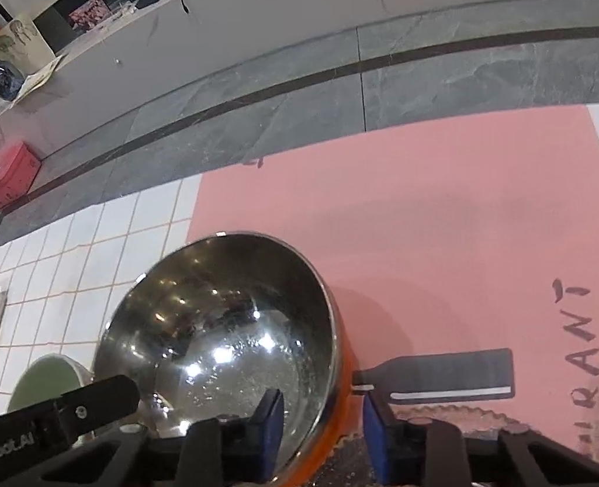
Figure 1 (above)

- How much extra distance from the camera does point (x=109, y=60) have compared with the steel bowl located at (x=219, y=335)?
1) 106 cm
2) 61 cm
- 1
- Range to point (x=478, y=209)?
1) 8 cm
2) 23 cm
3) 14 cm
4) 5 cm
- 2
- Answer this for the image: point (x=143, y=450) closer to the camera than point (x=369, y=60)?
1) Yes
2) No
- 1
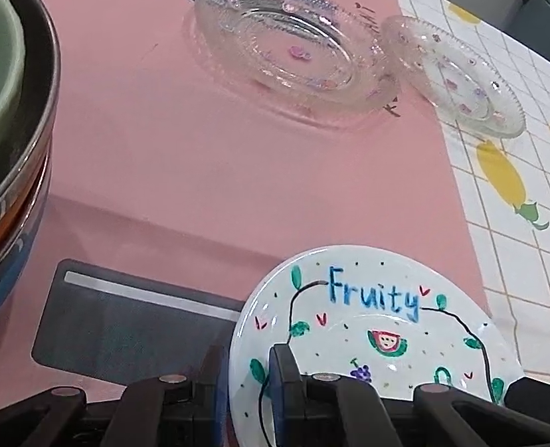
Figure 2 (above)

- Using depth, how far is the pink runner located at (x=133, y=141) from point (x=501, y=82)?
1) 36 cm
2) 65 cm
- 1
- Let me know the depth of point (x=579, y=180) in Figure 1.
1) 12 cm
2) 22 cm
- 2
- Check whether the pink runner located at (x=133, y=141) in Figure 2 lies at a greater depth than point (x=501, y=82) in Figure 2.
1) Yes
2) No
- 2
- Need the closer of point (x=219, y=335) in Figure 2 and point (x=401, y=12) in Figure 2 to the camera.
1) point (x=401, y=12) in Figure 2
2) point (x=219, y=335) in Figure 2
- 2
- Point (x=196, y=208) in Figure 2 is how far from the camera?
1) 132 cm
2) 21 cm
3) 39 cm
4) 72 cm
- 2
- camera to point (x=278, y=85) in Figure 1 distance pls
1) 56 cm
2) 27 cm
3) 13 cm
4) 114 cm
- 4
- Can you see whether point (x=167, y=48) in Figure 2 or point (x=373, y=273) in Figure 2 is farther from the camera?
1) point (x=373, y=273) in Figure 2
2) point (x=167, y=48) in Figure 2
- 2
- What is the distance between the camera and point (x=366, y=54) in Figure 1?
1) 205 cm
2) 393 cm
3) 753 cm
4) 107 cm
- 4
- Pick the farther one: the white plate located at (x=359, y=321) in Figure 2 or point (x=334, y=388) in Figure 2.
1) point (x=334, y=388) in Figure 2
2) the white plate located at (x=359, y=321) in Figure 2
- 2
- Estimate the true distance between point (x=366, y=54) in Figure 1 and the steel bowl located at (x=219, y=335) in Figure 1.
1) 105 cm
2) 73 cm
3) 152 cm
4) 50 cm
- 1
